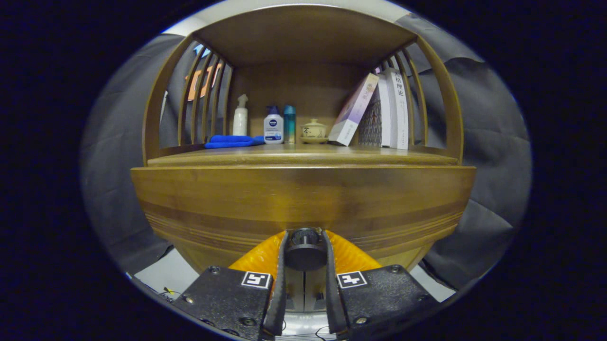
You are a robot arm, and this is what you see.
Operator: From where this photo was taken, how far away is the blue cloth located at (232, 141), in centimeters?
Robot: It's 33.7 centimeters away.
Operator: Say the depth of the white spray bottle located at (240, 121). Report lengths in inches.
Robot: Around 16.5 inches.
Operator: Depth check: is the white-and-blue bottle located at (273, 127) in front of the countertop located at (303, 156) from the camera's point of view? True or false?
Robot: False.
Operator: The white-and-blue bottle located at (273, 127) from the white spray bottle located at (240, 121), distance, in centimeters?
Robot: Approximately 11.3 centimeters.
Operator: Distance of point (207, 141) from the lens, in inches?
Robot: Approximately 13.8 inches.
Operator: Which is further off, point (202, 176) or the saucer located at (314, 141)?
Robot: The saucer located at (314, 141).
